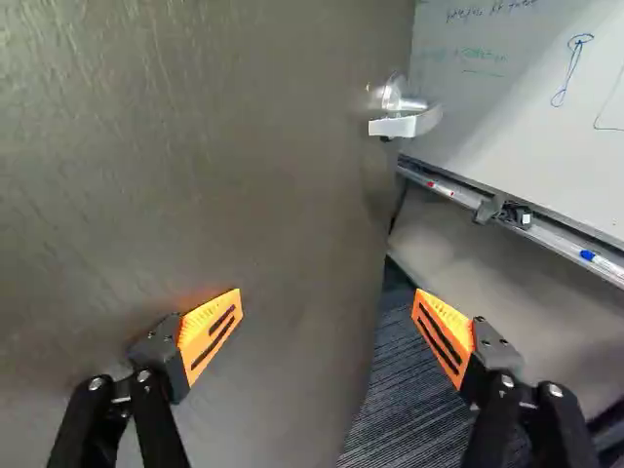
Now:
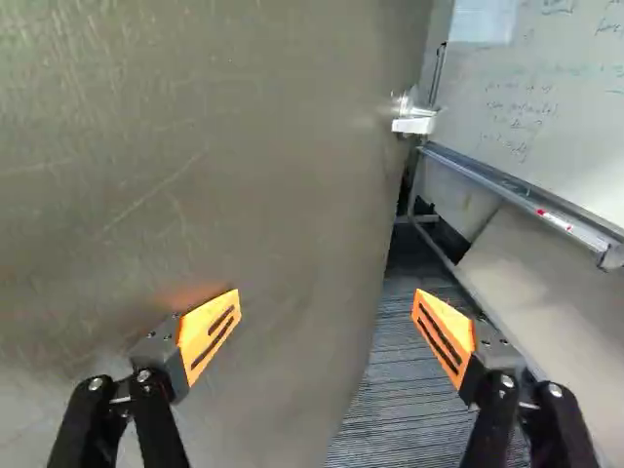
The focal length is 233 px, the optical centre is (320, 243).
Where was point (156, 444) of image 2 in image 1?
on the gripper
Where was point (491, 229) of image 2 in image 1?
[406, 205]
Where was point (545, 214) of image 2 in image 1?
[434, 185]
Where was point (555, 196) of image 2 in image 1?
[440, 169]
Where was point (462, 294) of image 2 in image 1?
[396, 268]
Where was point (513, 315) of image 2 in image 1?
[436, 276]
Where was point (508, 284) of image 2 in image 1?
[427, 250]
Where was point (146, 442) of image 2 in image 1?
on the gripper
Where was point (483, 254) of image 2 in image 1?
[405, 227]
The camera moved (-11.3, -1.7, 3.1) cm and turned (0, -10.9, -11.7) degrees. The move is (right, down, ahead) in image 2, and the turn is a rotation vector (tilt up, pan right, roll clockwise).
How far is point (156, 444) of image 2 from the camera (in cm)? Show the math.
Same point in image 1: it moves with the camera, so can't triangulate
Estimated depth ≈ 8.0 cm
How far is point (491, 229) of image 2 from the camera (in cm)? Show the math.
Same point in image 1: (406, 205)
Lens distortion: small
With the camera's turn undone = (406, 205) rotated by (0, 10.9, 11.7) degrees = (467, 226)
Disparity in x = 467 − 491 = -24 px
Pixels from centre = 467 − 320 = 147 px
Depth = (focal length × move right − pixels from centre × move ahead) / disparity = (233 × (-11.3) − 147 × 3.1) / (-24) = (-2632.9 − 455.7) / (-24) = -3088.6 / (-24) = 128.7 cm
